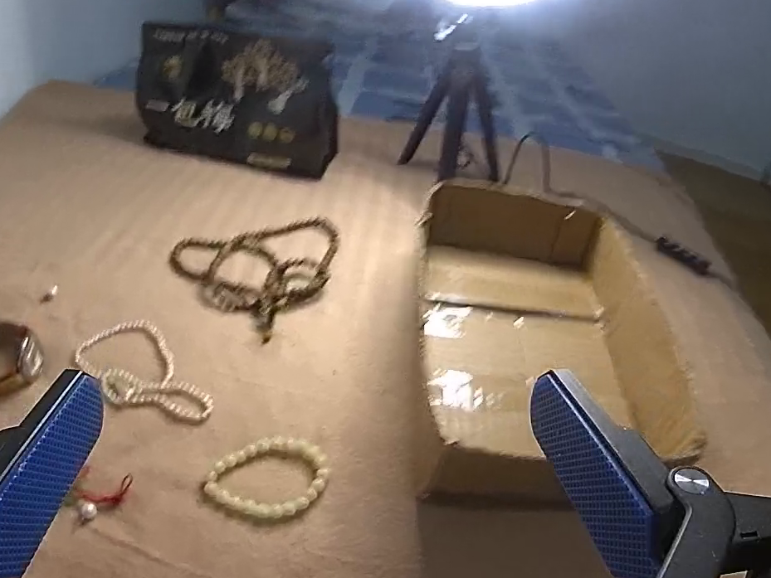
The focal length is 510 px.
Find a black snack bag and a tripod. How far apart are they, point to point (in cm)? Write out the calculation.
Black snack bag: pixel (223, 94), depth ≈ 54.2 cm
Tripod: pixel (462, 79), depth ≈ 46.8 cm
Gap in the image plane ≈ 24.4 cm
Depth gap = 54.2 - 46.8 = 7.4 cm
Total distance = √(gap in the image plane² + depth gap²) = √(24.4² + 7.4²) = 25.5 cm
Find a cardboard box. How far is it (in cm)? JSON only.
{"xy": [532, 285], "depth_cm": 40.4}
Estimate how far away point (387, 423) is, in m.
0.296
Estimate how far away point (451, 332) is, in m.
0.357
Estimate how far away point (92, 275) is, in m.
0.390
